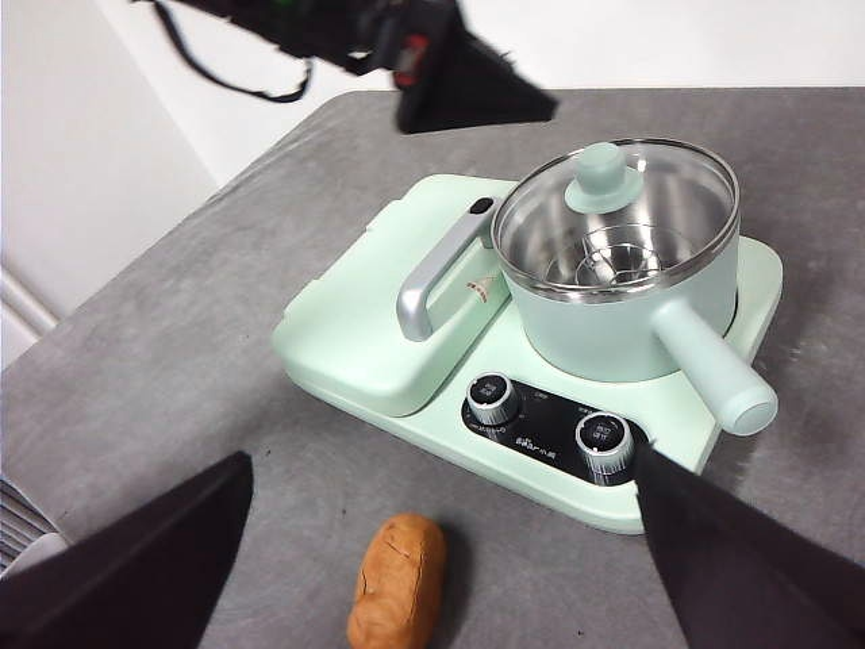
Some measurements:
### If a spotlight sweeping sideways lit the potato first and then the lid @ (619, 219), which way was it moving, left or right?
Right

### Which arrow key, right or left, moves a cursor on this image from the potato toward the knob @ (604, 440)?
Right

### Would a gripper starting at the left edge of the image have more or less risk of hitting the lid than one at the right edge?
Less

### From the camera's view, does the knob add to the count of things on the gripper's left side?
No

